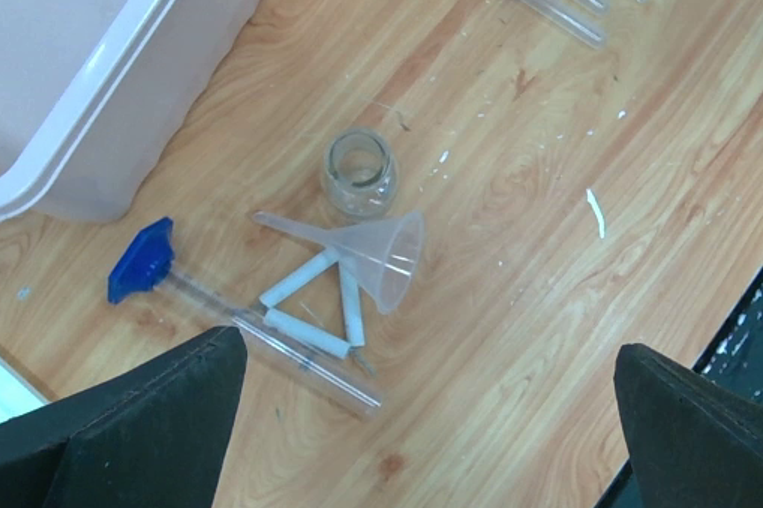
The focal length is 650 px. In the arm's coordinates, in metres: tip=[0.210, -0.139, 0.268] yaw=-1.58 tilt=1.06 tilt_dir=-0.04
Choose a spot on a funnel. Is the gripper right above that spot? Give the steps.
Funnel: pixel (382, 254)
Spot straight below the gripper: (407, 372)
Error right in the image ≈ -0.016 m
Error up in the image ≈ 0.065 m
Image right, in the arm's axes = (cos(yaw), sin(yaw)) = (cos(-1.58), sin(-1.58)) = (-0.009, -1.000)
Image up, in the arm's axes = (-sin(yaw), cos(yaw)) = (1.000, -0.009)
Move = error right × image right + error up × image up = -0.016 × (-0.009, -1.000) + 0.065 × (1.000, -0.009) = (0.065, 0.015) m
Goal = tip + move = (0.210, -0.139) + (0.065, 0.015) = (0.275, -0.124) m
Length of the move = √(0.065² + 0.015²) = 0.067 m
Lined up (within 0.02 m)? 0.067 ≥ 0.02, so no
